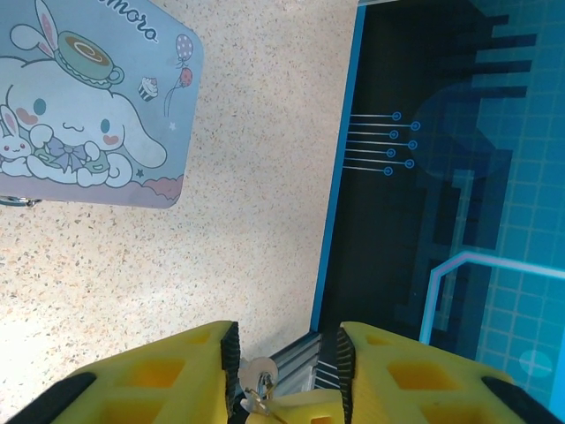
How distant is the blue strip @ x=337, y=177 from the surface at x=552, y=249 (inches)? 15.3in
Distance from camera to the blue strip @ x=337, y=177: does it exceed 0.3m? yes
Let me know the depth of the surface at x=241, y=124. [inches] 16.5in
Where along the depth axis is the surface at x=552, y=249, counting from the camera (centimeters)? 54.9cm
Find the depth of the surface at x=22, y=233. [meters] 0.238m
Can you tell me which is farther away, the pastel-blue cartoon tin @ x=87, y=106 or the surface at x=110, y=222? the surface at x=110, y=222
